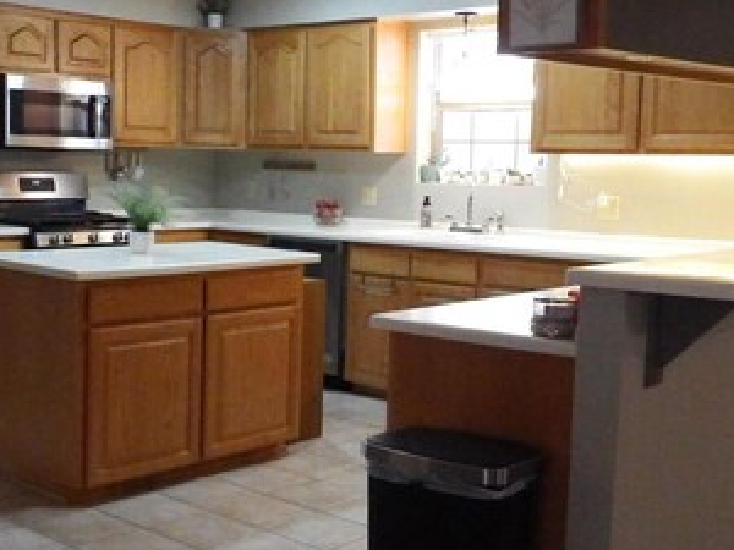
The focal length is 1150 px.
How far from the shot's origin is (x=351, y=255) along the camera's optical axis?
614 cm

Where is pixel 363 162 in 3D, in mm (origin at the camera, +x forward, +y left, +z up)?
(6855, 26, 669)

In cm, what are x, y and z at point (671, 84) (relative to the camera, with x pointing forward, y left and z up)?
(528, -136, 86)

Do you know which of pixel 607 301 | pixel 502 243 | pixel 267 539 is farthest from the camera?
pixel 502 243

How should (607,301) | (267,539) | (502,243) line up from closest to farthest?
(607,301) < (267,539) < (502,243)

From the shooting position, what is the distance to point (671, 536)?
9.39 ft

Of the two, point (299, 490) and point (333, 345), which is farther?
point (333, 345)

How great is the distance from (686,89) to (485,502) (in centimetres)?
323

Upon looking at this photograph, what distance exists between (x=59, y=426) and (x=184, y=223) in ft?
9.95

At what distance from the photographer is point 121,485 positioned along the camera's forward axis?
164 inches

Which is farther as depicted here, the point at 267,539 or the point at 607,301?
the point at 267,539

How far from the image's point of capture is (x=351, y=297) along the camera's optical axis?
6153mm

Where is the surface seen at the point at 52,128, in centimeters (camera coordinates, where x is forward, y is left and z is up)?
(622, 173, 81)

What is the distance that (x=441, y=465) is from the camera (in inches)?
100

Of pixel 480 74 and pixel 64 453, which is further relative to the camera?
pixel 480 74

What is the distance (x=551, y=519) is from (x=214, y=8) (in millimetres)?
5071

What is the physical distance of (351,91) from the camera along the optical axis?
6539 mm

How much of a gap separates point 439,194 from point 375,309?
88cm

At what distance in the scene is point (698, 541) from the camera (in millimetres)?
2994

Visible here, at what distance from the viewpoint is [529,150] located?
19.7 feet

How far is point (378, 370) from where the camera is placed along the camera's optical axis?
19.8 ft

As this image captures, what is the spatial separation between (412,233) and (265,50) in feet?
5.37

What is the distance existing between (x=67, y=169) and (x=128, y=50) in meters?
0.79
